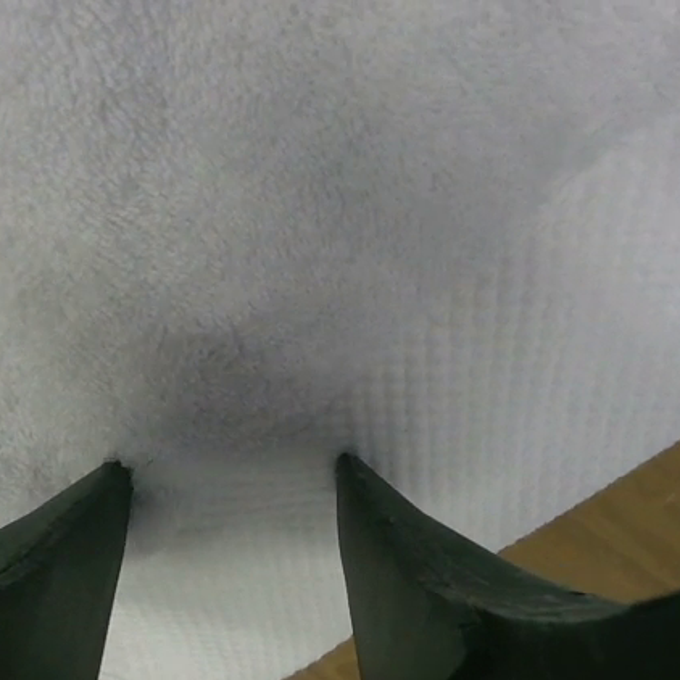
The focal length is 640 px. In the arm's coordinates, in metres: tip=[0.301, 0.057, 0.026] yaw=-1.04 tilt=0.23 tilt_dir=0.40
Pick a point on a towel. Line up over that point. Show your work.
Towel: at (219, 245)
Going straight down, the gripper lands at: (230, 470)
Offset right in the image ≈ 0.001 m
Offset up in the image ≈ 0.056 m
Image right, in the arm's axes = (cos(yaw), sin(yaw)) = (cos(-1.04), sin(-1.04)) = (0.506, -0.862)
Image up, in the arm's axes = (-sin(yaw), cos(yaw)) = (0.862, 0.506)
Move = offset right · image right + offset up · image up = 0.001 · (0.506, -0.862) + 0.056 · (0.862, 0.506) = (0.049, 0.027) m
New position = tip + move = (0.301, 0.057) + (0.049, 0.027) = (0.350, 0.084) m
Distance to move = √(0.049² + 0.027²) = 0.056 m
Lined up before moving (within 0.02 m)? 0.056 ≥ 0.02, so no
